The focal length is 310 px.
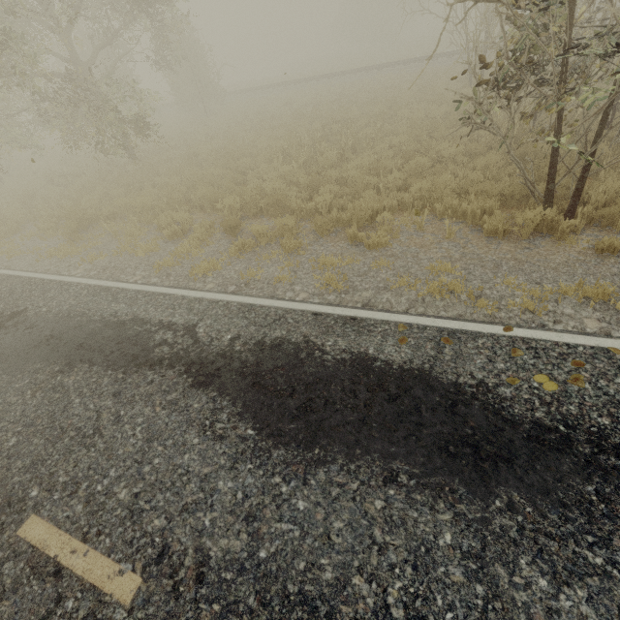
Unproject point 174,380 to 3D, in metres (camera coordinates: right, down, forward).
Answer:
(-1.80, 0.93, 4.12)

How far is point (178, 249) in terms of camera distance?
738 centimetres

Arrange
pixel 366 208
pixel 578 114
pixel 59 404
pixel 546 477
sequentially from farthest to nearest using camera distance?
pixel 578 114 > pixel 366 208 > pixel 59 404 > pixel 546 477

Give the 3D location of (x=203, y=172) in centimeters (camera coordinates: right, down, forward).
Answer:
(-378, -488, 1104)

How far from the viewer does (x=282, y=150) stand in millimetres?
11273

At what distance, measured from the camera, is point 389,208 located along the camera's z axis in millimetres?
7305

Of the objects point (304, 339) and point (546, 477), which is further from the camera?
point (304, 339)

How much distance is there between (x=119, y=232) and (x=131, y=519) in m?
8.59

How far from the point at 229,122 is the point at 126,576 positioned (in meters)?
22.3

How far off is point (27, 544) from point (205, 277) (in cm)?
458

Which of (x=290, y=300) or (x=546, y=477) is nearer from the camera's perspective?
(x=546, y=477)

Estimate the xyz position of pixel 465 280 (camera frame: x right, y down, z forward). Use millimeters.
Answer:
(2514, -478, 5012)

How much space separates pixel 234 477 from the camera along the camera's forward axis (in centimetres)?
303

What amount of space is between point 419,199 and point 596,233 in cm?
331

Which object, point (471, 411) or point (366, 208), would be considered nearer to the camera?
point (471, 411)

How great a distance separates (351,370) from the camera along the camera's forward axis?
12.5 ft

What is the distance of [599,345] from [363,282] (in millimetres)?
3147

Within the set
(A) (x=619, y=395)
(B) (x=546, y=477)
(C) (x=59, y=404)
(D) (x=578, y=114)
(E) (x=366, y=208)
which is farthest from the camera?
(D) (x=578, y=114)

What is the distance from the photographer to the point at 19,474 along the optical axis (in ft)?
11.3

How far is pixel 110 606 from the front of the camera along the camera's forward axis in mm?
2430

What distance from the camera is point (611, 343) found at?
3.55m

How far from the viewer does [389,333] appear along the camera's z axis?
419 cm
